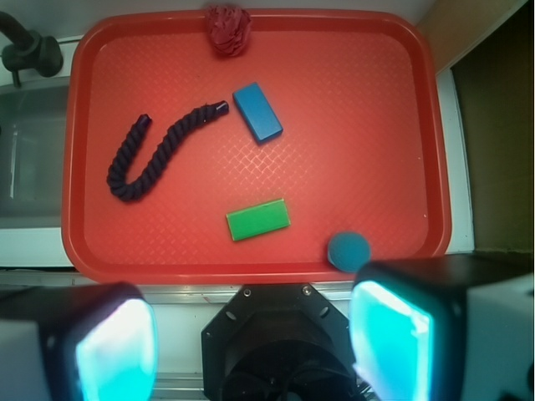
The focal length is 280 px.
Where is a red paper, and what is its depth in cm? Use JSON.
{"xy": [228, 29], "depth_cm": 30.2}
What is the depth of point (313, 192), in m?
0.309
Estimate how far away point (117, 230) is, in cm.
30.5
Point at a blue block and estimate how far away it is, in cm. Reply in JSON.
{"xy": [257, 112], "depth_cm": 30.6}
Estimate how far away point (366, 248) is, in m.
0.285
